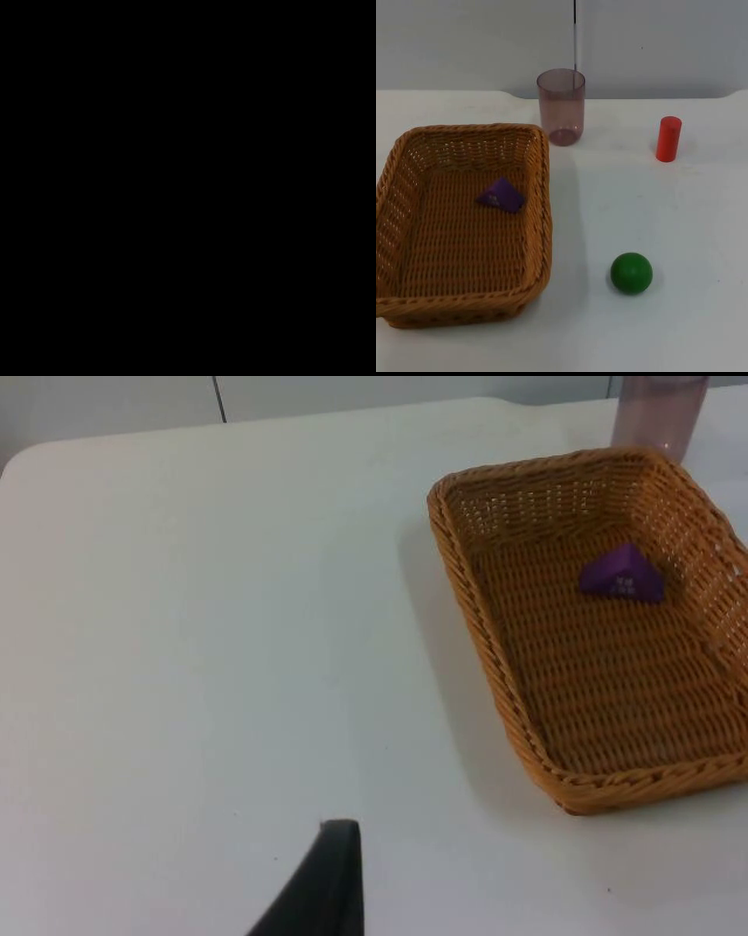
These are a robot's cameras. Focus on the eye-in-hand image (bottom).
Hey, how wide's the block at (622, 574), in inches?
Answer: 2.2 inches
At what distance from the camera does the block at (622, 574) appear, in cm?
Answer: 53.4 centimeters
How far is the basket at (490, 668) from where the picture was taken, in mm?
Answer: 445 millimeters
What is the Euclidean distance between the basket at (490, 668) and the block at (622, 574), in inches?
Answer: 6.2 inches
